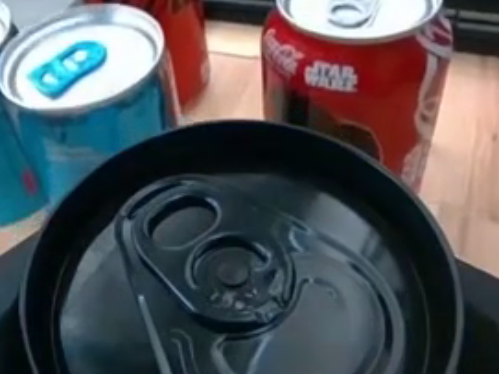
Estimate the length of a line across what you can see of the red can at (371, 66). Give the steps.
Actual span ~ 6.2 cm
Edges: (261, 41), (442, 83)
Span in the image = sqrt((442 - 261)**2 + (83 - 41)**2) = 186 px
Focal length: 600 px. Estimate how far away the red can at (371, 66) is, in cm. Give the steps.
Depth = focal length * actual span / span in the image = 600 * 6.2 / 186 = 20.0 cm
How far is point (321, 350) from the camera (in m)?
0.070
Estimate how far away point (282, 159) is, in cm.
9.0
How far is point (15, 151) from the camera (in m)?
0.200
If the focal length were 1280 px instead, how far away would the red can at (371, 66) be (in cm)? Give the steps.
Depth = focal length * actual span / span in the image = 1280 * 6.2 / 186 = 42.7 cm
